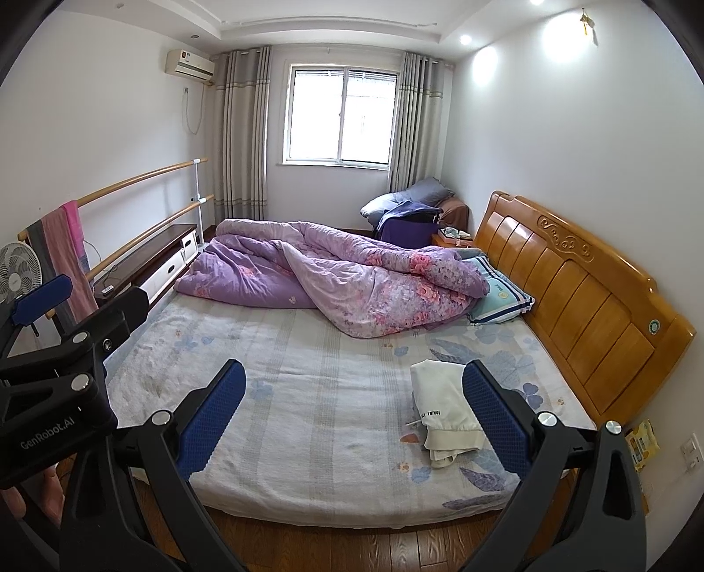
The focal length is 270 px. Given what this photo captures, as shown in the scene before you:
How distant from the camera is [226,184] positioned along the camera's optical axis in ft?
10.292

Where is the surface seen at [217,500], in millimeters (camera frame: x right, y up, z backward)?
(-392, -627, -530)

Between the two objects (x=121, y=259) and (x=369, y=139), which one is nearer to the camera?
(x=121, y=259)

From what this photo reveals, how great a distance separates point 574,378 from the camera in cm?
89.0

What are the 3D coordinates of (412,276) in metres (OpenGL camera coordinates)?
(0.310, 0.050, -1.362)

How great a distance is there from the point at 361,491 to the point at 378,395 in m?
0.371

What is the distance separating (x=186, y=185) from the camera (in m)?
2.652

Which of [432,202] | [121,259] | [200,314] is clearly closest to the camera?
[200,314]

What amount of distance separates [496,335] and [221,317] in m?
1.391

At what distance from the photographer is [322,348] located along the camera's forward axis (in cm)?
110.3

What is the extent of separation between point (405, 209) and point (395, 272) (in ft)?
4.707

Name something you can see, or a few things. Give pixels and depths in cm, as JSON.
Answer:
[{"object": "folded cream garment", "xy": [444, 407], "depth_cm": 74.5}]

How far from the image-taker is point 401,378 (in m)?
1.001

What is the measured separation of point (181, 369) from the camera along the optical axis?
87.6cm

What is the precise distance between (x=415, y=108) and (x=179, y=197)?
3058 mm

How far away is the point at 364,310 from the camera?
4.007 ft

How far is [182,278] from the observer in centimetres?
130.7

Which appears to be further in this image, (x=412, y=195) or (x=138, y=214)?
(x=412, y=195)
